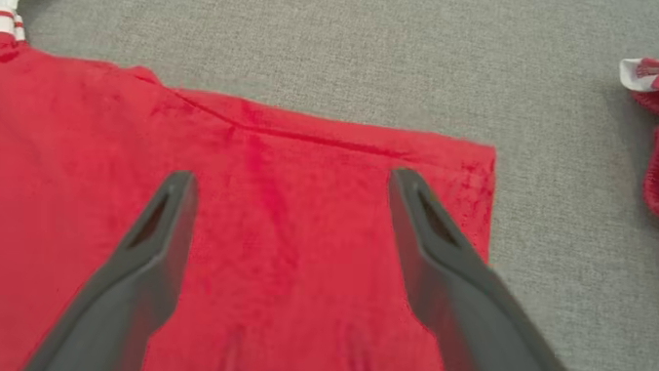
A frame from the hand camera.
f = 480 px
How far into the scene is point (x=506, y=187), counting from the camera?
[1] 250 millimetres
[2] 371 millimetres
Answer: [1] 250 millimetres
How far is point (x=552, y=233) located from point (x=506, y=187)?
[1] 97 millimetres
[2] 29 millimetres
[3] 53 millimetres
[4] 16 millimetres
Answer: [2] 29 millimetres
How far does point (x=599, y=281) sit from point (x=522, y=43)?
[1] 1171 millimetres
[2] 142 millimetres
[3] 286 millimetres
[4] 579 millimetres
Answer: [2] 142 millimetres
What's the length of the vector from point (x=244, y=165) to point (x=658, y=247)?
[1] 322 millimetres
[2] 79 millimetres
[3] 127 millimetres
[4] 202 millimetres
Answer: [4] 202 millimetres
